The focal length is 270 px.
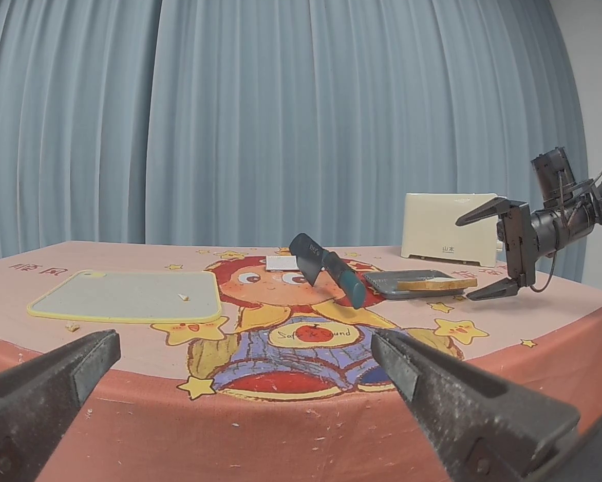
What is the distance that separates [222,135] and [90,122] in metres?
0.553

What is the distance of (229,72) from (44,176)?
90.9cm

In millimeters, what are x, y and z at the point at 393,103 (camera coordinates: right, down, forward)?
(415, -563, 1041)

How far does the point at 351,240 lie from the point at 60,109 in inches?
52.81

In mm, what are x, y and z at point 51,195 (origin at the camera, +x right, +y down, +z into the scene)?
(-1022, -164, 779)

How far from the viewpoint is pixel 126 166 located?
82.4 cm

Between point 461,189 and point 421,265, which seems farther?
point 461,189

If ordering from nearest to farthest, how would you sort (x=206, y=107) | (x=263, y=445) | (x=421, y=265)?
(x=263, y=445)
(x=421, y=265)
(x=206, y=107)

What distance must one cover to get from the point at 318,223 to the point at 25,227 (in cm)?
129.4

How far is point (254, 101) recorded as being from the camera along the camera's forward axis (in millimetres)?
904

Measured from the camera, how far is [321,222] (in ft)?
3.402

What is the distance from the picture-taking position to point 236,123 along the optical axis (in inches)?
35.50

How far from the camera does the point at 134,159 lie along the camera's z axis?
837mm

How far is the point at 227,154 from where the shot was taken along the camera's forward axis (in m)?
0.923

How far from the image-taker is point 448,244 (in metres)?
0.611

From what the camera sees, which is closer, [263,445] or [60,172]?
[263,445]

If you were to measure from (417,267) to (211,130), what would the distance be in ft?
2.627

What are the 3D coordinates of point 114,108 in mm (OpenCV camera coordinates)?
(-694, -501, 764)

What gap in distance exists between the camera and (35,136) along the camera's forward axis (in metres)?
0.713

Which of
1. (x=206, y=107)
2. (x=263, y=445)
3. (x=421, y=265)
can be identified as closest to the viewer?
(x=263, y=445)

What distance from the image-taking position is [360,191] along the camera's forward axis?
1050 mm

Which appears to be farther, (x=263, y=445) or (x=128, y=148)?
(x=128, y=148)

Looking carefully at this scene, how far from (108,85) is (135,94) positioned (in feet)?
0.463
